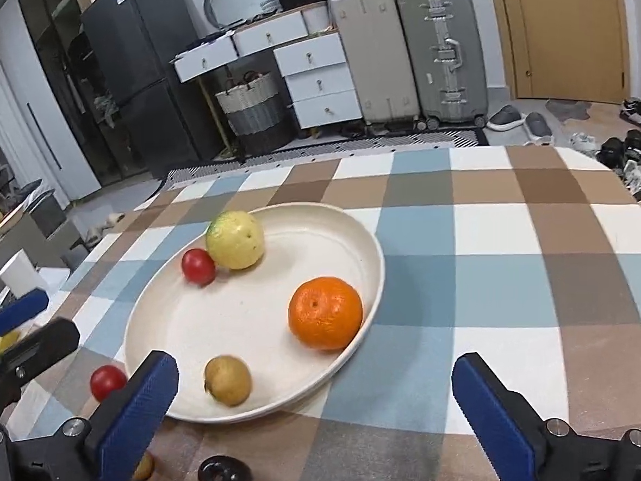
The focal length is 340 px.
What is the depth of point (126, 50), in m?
1.49
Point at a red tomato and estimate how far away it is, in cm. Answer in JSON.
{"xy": [198, 267], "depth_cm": 26.3}
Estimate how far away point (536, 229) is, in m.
0.21
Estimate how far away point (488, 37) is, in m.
1.40
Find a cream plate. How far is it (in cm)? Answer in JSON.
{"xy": [237, 316], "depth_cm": 23.7}
